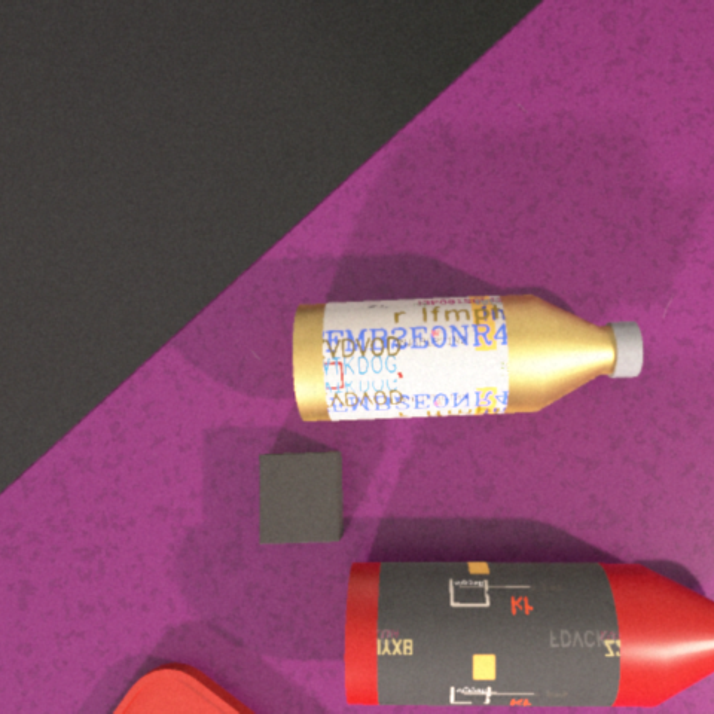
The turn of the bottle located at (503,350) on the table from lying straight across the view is 2 degrees.
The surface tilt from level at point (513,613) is 28 degrees.
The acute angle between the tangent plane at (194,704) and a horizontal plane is 0 degrees.
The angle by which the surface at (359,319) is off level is 36 degrees.
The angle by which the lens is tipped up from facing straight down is 9 degrees.
